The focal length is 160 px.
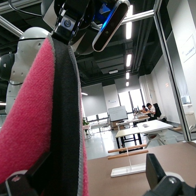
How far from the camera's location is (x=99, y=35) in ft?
1.097

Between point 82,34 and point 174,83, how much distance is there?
1.099 meters

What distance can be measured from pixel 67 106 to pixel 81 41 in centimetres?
31.5

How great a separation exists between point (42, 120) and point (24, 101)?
0.024 m

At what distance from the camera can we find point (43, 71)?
167 mm

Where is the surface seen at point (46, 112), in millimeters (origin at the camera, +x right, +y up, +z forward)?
(-49, -14, 156)

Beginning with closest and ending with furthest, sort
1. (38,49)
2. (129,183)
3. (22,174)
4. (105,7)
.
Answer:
(22,174) → (105,7) → (38,49) → (129,183)

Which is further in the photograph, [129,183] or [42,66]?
[129,183]

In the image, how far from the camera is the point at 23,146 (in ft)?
0.456

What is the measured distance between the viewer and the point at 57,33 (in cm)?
20.0

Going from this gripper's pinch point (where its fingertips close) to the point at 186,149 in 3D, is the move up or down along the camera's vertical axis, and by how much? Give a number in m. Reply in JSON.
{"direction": "down", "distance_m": 0.305}

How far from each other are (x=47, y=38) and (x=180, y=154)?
1104 mm

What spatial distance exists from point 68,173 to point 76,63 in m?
0.117

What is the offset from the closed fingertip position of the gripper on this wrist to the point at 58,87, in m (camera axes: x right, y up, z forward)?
(-0.044, 0.072, 0.004)

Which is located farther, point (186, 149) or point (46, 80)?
point (186, 149)

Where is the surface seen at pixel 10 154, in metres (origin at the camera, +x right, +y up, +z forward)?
(-0.070, -0.046, 0.132)

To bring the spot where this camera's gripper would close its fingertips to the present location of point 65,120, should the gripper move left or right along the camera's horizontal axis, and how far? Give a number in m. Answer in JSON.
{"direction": "left", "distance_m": 0.035}

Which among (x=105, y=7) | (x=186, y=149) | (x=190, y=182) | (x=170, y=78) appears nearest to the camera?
(x=105, y=7)

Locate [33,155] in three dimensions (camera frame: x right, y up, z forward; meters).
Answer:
(-0.056, -0.050, 0.142)

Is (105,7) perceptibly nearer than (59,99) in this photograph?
No

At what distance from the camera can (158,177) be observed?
0.109 metres

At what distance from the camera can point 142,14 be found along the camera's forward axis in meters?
1.375

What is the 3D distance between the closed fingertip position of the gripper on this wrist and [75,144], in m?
0.032

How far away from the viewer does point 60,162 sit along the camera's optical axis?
5.71 inches

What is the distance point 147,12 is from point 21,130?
153.0cm

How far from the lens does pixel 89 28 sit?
0.376 metres

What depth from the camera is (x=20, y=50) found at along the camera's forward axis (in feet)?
1.875
